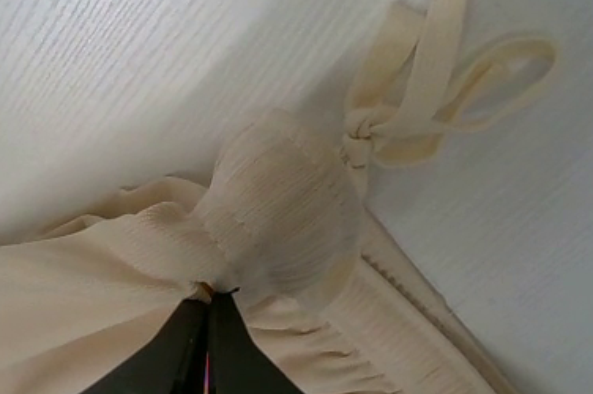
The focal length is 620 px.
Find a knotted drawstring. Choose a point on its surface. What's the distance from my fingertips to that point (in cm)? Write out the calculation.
Where the fingertips would meet: pixel (209, 300), depth ≈ 14.9 cm
Knotted drawstring: pixel (384, 134), depth ≈ 23.5 cm
Ahead = object depth - fingertip depth = 23.5 - 14.9 = 8.6 cm
Right of the fingertips ≈ 6.3 cm
Down from the fingertips ≈ -5.3 cm
Total distance = √(ahead² + right² + down²) = √(8.6² + 6.3² + (-5.3)²) = 11.9 cm
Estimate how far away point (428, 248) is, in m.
0.26
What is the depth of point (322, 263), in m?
0.17
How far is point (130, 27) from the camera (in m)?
0.23
